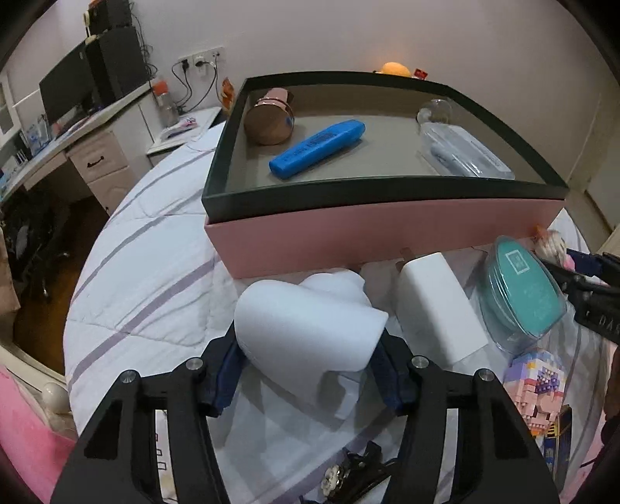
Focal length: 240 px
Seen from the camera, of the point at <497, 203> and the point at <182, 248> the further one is the point at <182, 248>.
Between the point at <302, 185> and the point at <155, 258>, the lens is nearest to the point at <302, 185>.
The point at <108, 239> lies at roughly 0.157 meters from the camera.
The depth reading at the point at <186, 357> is 0.106 meters.
